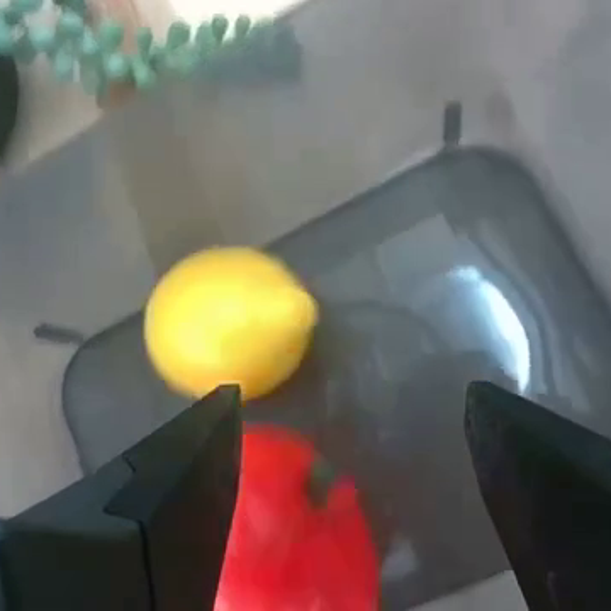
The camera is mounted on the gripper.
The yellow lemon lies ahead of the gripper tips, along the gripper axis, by 3 cm.
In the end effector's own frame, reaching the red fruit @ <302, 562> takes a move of 1 cm to the left, 4 cm down and 0 cm back.
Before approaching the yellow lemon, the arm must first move 3 cm to the left and 1 cm up.
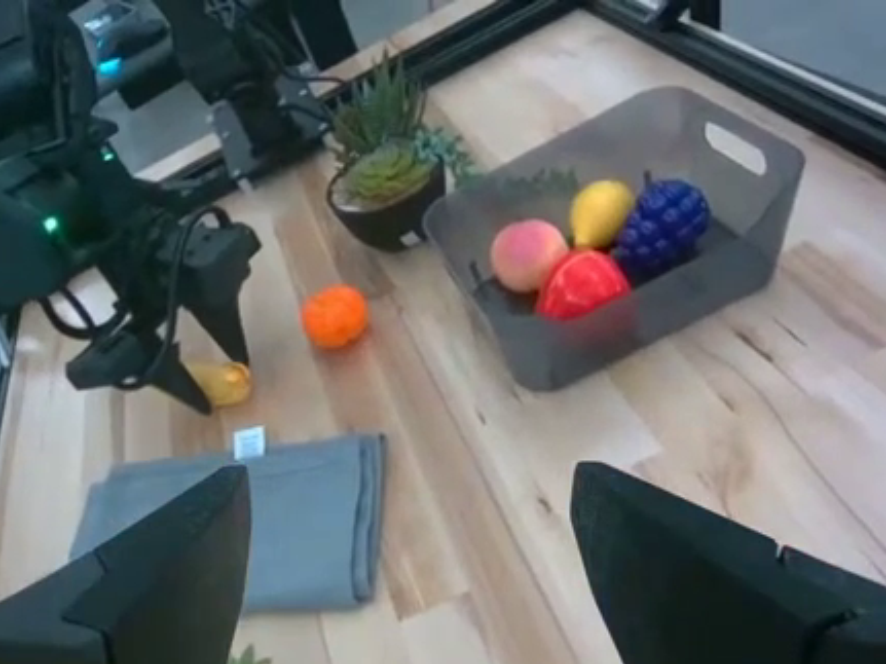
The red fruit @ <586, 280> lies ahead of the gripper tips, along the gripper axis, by 30 cm.
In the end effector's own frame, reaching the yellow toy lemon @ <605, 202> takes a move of 16 cm to the right, 1 cm up and 37 cm forward.
